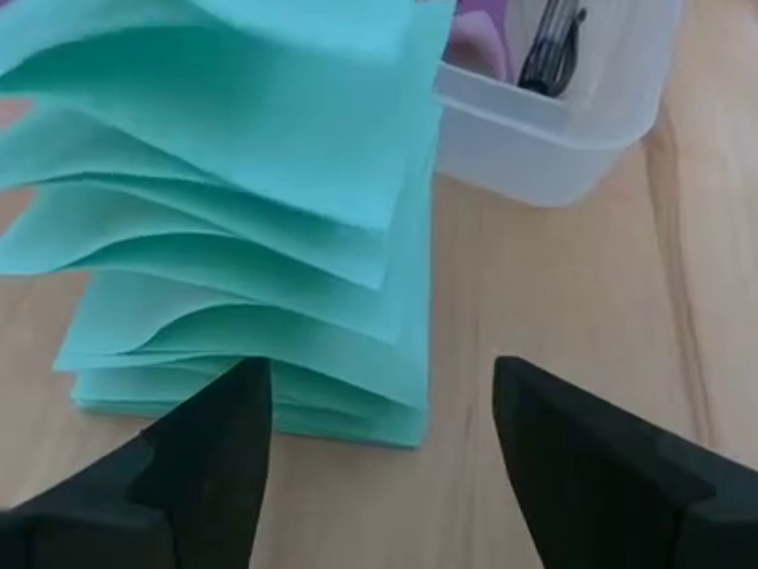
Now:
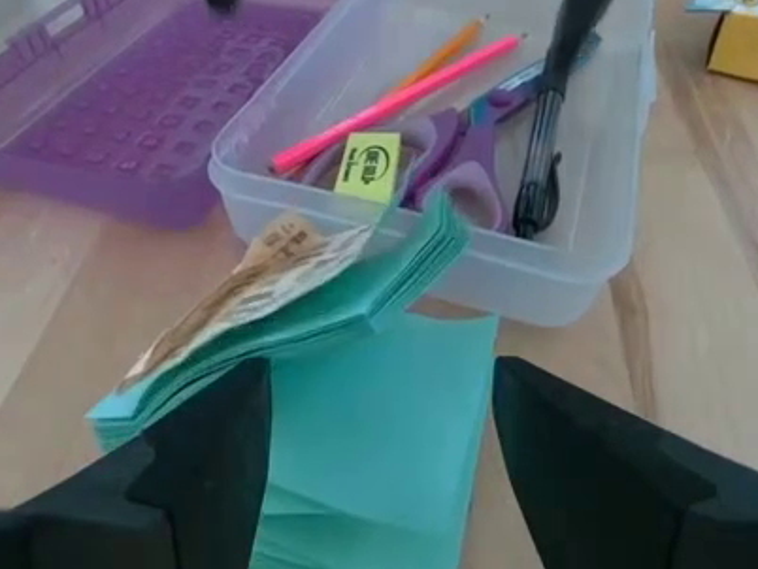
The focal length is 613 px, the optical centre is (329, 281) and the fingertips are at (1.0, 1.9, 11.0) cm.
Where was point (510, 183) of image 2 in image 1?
[520, 40]
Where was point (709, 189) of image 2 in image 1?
[755, 25]
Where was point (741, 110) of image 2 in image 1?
out of view
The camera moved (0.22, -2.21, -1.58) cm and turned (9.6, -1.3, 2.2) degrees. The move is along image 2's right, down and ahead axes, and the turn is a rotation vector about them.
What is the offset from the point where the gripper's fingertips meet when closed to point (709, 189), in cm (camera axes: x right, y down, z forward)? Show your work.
Same point in image 1: (755, 25)
Lens distortion: small
Corrected for the turn = (755, 25) rotated by (-9.6, 1.3, -2.2) degrees = (744, 120)
Shift in y = 120 − 189 = -69 px
Pixels from centre = 120 − 281 = -161 px
Depth = (focal length × move down − pixels from centre × move ahead) ÷ shift = (613 × (-2.21) − (-161) × (-1.58)) ÷ (-69) = (-1354.73 − 254.38) ÷ (-69) = -1609.11 ÷ (-69) = 23.3 cm
Right of the camera ≈ 14.7 cm
Down from the camera ≈ -3.5 cm
From the fingertips = (right, down, depth) − fingertips = (14.7, -3.5, 23.3) − (1.0, 1.9, 11.0) = (13.7, -5.4, 12.3) cm
If I closed now, would that point be between the fingertips? no
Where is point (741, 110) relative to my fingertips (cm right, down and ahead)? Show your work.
Same point in image 1: out of view, so can't triangulate
Depth by eye ≈ 26.5 cm
Right of the camera ≈ 18.1 cm
Down from the camera ≈ -7.5 cm
From the fingertips = (right, down, depth) − fingertips = (18.1, -7.5, 26.5) − (1.0, 1.9, 11.0) = (17.1, -9.4, 15.5) cm
If I closed now, would that point be between the fingertips? no
